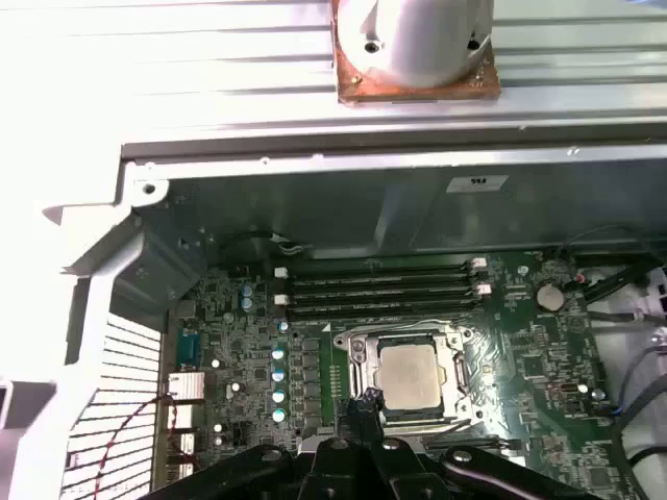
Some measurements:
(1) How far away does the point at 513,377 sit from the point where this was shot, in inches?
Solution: The point at 513,377 is at a depth of 7.4 in.
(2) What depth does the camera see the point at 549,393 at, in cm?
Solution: From where the picture was taken, the point at 549,393 is about 18.5 cm away.
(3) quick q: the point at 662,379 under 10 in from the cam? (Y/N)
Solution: Y.
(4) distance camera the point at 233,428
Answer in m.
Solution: From where the picture was taken, the point at 233,428 is about 0.181 m away.
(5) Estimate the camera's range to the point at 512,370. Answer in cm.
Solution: From the lens, the point at 512,370 is about 18.8 cm away.
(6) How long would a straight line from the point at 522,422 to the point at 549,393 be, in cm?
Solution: The segment joining the point at 522,422 and the point at 549,393 has a length of 1.8 cm.
